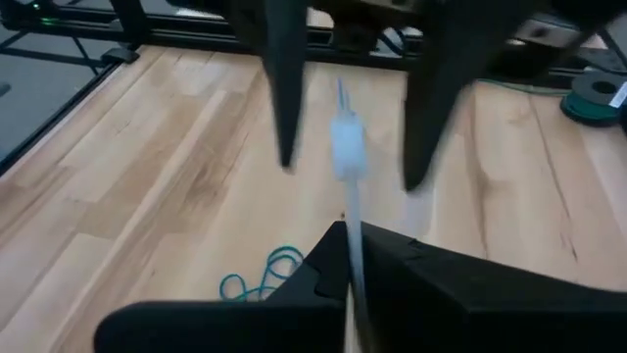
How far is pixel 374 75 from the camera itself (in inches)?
18.54

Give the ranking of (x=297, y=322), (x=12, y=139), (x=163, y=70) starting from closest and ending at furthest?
(x=297, y=322), (x=12, y=139), (x=163, y=70)

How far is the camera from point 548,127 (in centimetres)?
39.4

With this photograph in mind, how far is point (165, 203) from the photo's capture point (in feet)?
1.109

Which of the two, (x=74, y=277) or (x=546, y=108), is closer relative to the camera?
(x=74, y=277)

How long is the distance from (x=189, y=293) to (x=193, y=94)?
29.1 centimetres

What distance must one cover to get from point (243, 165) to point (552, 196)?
0.337 meters

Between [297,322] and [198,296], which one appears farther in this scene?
[198,296]

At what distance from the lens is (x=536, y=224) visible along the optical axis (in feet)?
1.021

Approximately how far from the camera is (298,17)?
99mm

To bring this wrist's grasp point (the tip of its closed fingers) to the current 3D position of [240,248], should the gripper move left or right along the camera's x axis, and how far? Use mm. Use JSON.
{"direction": "left", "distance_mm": 82}

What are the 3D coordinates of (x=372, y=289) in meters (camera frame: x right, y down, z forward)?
(0.014, 0.027, 0.078)

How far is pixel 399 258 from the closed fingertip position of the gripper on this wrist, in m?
0.040

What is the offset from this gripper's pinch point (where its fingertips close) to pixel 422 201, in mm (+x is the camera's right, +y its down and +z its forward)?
(102, 6, 222)

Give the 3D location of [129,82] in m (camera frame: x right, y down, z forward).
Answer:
(-0.282, -0.145, 0.477)

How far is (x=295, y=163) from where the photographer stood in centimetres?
36.1

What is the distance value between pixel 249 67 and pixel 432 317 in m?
0.499

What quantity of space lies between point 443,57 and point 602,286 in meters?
0.302

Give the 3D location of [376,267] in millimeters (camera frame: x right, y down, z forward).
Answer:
(15, 21, 76)

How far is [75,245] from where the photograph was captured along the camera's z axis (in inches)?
12.17

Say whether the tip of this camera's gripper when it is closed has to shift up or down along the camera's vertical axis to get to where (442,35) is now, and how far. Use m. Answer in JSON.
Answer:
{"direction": "up", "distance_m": 0.066}

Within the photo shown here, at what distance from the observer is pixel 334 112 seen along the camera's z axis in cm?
42.2

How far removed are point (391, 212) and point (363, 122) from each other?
137 millimetres

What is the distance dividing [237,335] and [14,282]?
0.375 meters

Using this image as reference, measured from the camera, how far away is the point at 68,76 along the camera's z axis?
48.8cm

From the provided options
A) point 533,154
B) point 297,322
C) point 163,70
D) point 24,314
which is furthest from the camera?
point 163,70

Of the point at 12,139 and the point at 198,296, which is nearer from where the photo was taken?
the point at 198,296
